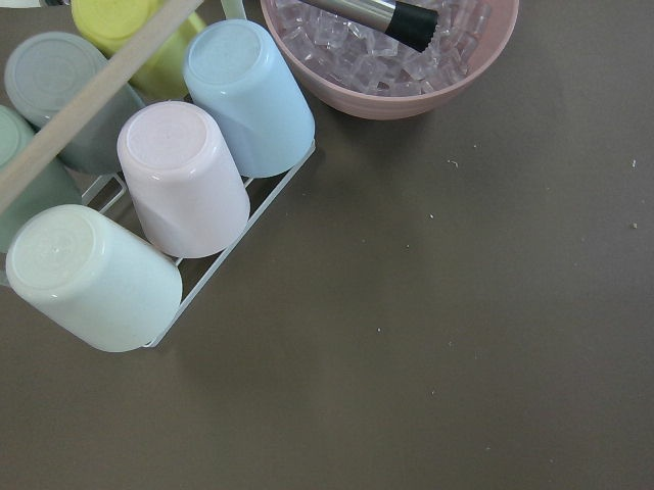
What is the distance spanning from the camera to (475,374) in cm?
39.1

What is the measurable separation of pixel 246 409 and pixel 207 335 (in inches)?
2.69

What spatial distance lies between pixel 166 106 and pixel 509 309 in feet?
1.02

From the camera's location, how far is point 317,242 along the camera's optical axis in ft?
1.36

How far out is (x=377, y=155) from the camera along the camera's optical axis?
17.07 inches

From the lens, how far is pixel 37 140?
0.804ft

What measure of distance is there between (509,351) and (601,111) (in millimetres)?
246

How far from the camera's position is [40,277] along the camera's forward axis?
0.24 meters

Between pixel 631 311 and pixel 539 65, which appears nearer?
pixel 631 311

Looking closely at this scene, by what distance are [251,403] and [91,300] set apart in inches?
6.98

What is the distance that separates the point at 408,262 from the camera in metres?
0.41

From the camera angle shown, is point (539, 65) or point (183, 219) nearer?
point (183, 219)

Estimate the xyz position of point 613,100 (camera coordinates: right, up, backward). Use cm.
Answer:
(27.2, 14.0, -45.0)

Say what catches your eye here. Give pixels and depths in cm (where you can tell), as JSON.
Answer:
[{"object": "pink ice bowl", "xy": [387, 81], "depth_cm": 39.3}, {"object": "cup rack", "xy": [94, 119]}]

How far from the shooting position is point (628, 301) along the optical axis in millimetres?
407

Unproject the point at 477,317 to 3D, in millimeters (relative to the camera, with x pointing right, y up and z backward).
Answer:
(127, -59, -401)

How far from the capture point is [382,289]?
0.41 metres

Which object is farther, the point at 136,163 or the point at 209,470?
the point at 209,470
